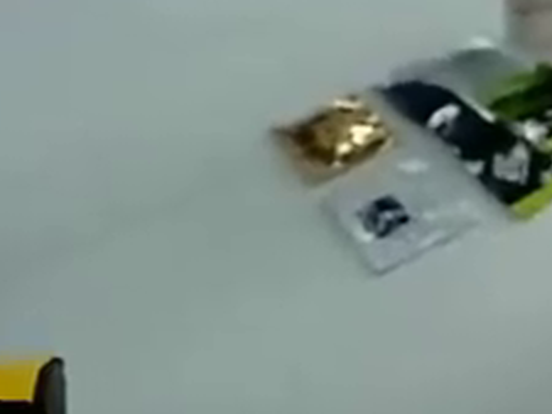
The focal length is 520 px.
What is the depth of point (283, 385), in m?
0.205
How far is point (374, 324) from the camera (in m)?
0.224
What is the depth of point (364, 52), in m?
0.408
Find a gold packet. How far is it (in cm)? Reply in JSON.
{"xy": [342, 135], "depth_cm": 33.0}
